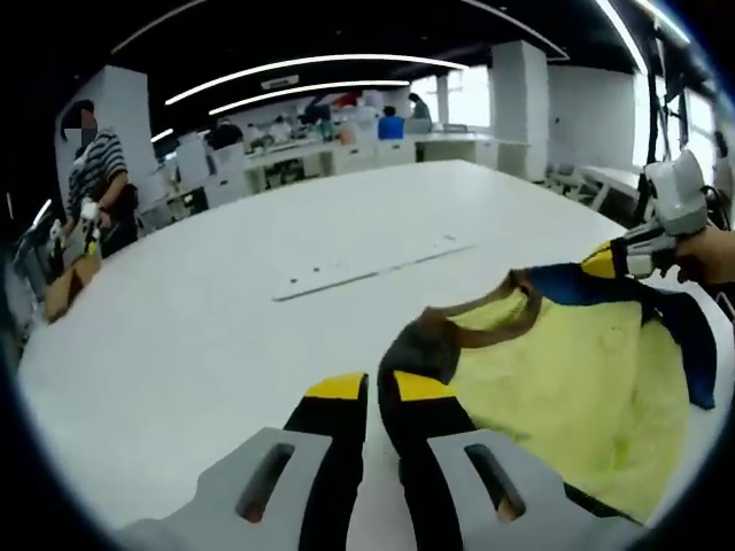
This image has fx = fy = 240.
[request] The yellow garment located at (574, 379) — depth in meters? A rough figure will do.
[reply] The distance between the camera and the yellow garment located at (574, 379) comes out to 0.14 m.
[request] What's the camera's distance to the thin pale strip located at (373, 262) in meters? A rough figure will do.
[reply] The estimated depth of the thin pale strip located at (373, 262) from the camera is 0.32 m.
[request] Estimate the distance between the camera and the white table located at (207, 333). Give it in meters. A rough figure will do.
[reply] The distance from the camera to the white table located at (207, 333) is 0.23 m.
